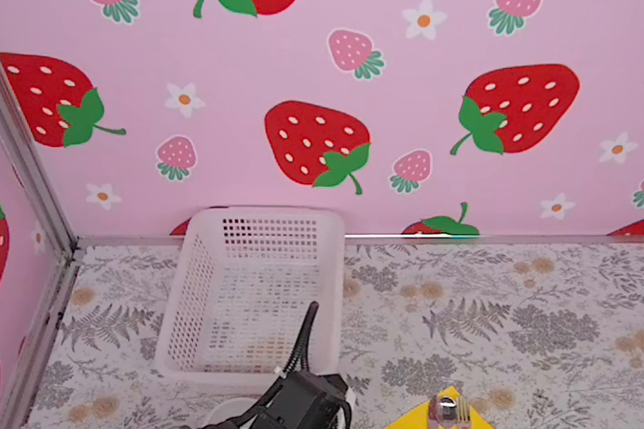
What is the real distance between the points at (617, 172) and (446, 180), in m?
0.301
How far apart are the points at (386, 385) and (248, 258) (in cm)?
34.8
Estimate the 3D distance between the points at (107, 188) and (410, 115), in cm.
55.2
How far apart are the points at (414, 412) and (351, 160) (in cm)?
45.2
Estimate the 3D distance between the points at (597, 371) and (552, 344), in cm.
8.1
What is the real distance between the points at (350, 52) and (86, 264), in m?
0.611
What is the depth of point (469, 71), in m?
1.032
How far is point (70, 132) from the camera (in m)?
1.098
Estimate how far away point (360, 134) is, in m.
1.106
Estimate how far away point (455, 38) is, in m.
0.986
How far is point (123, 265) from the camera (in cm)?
121.1
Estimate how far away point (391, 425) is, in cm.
100.3
